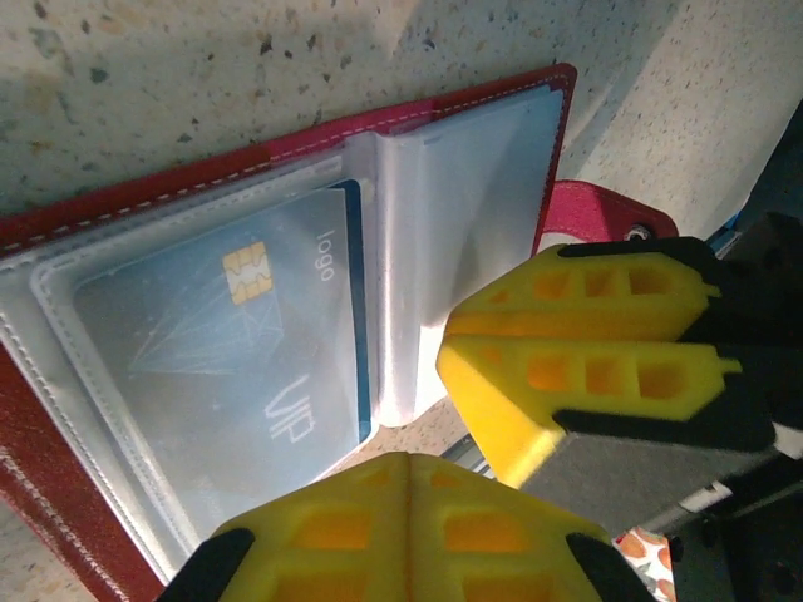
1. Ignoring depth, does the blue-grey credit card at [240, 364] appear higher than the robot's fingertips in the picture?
Yes
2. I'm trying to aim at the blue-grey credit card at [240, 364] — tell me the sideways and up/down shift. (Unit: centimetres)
Left 3.4 centimetres, up 1.7 centimetres
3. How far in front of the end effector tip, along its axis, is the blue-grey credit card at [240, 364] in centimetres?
1.3 centimetres
